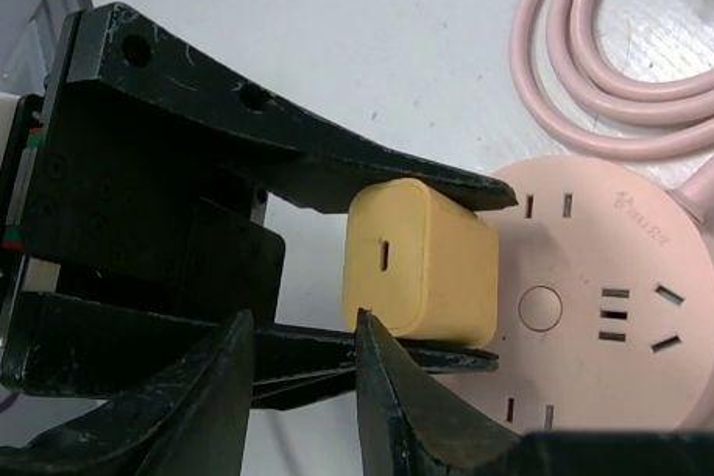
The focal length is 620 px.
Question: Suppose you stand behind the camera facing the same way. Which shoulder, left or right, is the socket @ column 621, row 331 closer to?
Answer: right

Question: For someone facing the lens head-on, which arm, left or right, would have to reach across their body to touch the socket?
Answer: right

